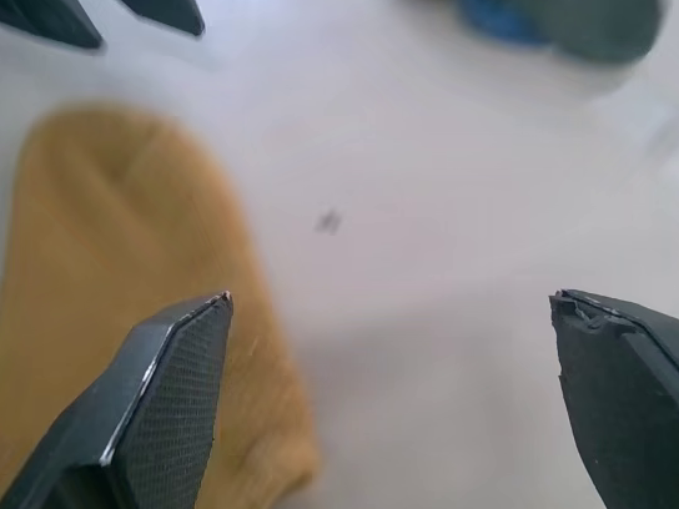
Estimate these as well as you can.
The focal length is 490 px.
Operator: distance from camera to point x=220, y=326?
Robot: Point x=220, y=326 appears at a camera distance of 0.098 meters.
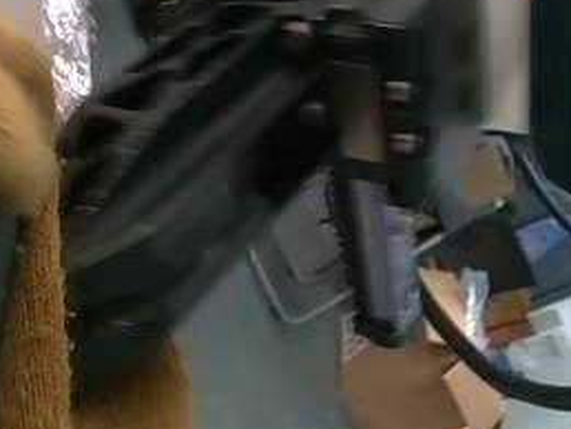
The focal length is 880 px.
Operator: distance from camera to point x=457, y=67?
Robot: Point x=457, y=67 appears at a camera distance of 0.136 meters.
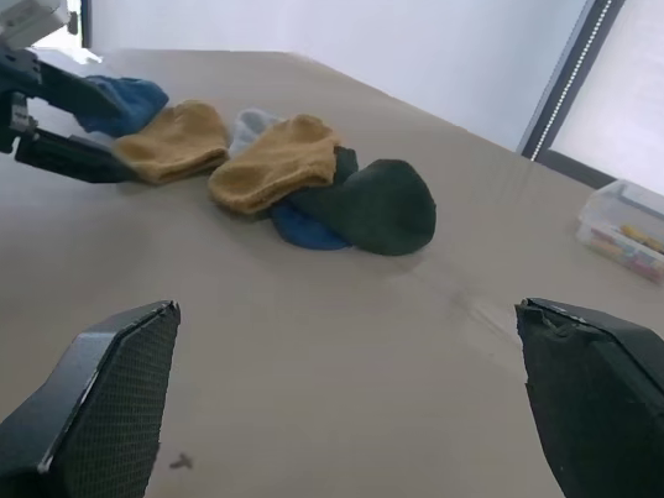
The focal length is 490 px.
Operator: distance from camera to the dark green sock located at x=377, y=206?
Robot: The dark green sock located at x=377, y=206 appears at a camera distance of 0.361 meters.
